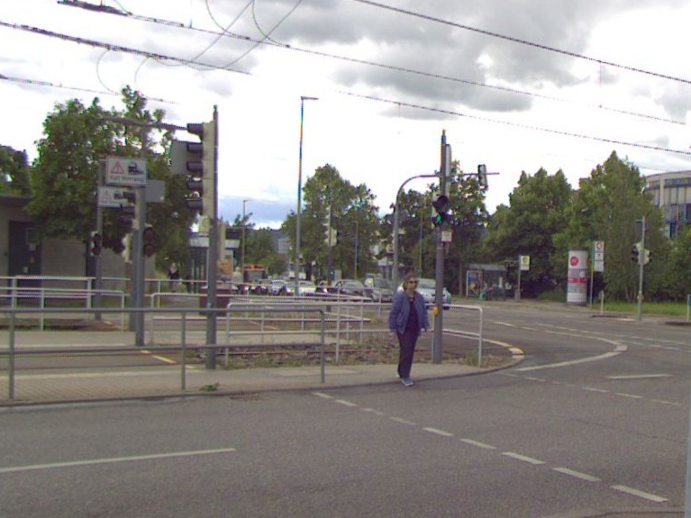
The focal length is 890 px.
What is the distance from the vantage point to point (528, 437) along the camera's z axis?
8.06 m

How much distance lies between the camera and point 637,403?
10.5m

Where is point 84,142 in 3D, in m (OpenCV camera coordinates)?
(-8.59, -3.68, 30.24)

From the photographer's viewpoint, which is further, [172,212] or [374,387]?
[172,212]

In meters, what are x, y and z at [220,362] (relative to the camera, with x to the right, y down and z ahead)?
(-1.91, 1.55, 13.90)

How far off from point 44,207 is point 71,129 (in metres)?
3.22

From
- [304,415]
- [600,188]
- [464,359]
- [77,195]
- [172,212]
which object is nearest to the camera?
[304,415]

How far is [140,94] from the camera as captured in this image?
32854 mm

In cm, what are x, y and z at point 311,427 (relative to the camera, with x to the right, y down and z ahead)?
(-31, 153, 837)

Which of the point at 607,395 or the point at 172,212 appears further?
the point at 172,212

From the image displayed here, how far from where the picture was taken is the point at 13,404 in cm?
962

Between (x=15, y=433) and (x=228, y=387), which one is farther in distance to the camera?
(x=228, y=387)

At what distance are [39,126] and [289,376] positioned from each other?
73.0 ft

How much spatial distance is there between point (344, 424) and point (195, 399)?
7.47 ft

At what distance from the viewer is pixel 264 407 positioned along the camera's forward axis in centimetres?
957

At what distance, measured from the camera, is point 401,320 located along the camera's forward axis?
506 inches

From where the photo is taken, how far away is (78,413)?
29.4 feet

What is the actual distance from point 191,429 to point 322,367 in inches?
213

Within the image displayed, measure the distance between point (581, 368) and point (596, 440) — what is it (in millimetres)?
7002

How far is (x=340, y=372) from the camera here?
1264cm

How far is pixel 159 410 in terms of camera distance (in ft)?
30.4

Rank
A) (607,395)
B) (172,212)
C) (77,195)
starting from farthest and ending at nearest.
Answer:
(172,212)
(77,195)
(607,395)

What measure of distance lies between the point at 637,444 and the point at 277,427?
331 centimetres
